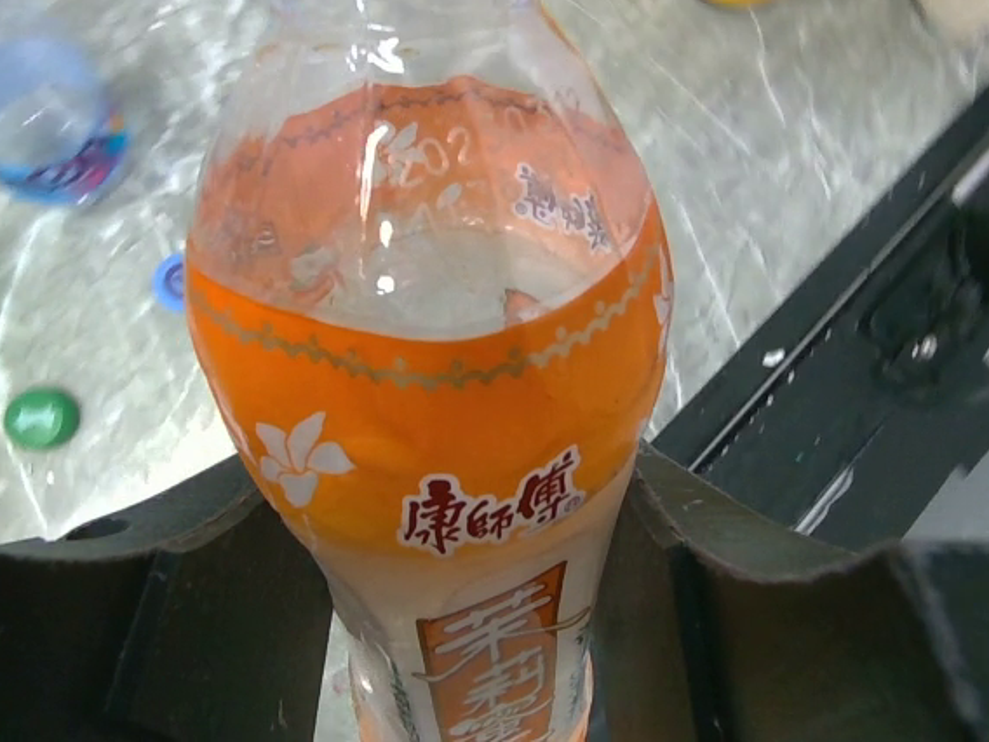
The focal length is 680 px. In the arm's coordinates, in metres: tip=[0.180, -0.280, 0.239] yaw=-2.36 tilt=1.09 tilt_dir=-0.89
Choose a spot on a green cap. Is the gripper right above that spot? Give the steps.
Green cap: at (40, 418)
Spot straight below the gripper: (470, 409)
Gap right in the picture ≈ -0.180 m
Gap up in the picture ≈ 0.007 m
Picture right, in the arm's axes = (cos(yaw), sin(yaw)) = (cos(-2.36), sin(-2.36)) = (-0.710, -0.704)
Picture up, in the arm's axes = (-sin(yaw), cos(yaw)) = (0.704, -0.710)
Move = gap right × picture right + gap up × picture up = -0.180 × (-0.710, -0.704) + 0.007 × (0.704, -0.710) = (0.133, 0.122) m
Goal = tip + move = (0.180, -0.280) + (0.133, 0.122) = (0.313, -0.158) m
Length of the move = √(0.133² + 0.122²) = 0.180 m
Lined up (within 0.02 m)? 0.180 ≥ 0.02, so no
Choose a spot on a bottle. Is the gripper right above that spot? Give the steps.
Bottle: at (432, 284)
Spot straight below the gripper: (470, 409)
Gap right in the picture ≈ -0.016 m
Gap up in the picture ≈ 0.004 m
Picture right, in the arm's axes = (cos(yaw), sin(yaw)) = (cos(-2.36), sin(-2.36)) = (-0.710, -0.704)
Picture up, in the arm's axes = (-sin(yaw), cos(yaw)) = (0.704, -0.710)
Move = gap right × picture right + gap up × picture up = -0.016 × (-0.710, -0.704) + 0.004 × (0.704, -0.710) = (0.014, 0.008) m
Goal = tip + move = (0.180, -0.280) + (0.014, 0.008) = (0.194, -0.272) m
Length of the move = √(0.014² + 0.008²) = 0.016 m
Lined up (within 0.02 m)? 0.016 < 0.02, so yes
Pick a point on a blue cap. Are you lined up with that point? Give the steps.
Blue cap: at (169, 279)
Spot straight below the gripper: (470, 409)
Gap right in the picture ≈ -0.129 m
Gap up in the picture ≈ 0.080 m
Picture right, in the arm's axes = (cos(yaw), sin(yaw)) = (cos(-2.36), sin(-2.36)) = (-0.710, -0.704)
Picture up, in the arm's axes = (-sin(yaw), cos(yaw)) = (0.704, -0.710)
Move = gap right × picture right + gap up × picture up = -0.129 × (-0.710, -0.704) + 0.080 × (0.704, -0.710) = (0.148, 0.034) m
Goal = tip + move = (0.180, -0.280) + (0.148, 0.034) = (0.328, -0.246) m
Length of the move = √(0.148² + 0.034²) = 0.152 m
Lined up (within 0.02 m)? 0.152 ≥ 0.02, so no
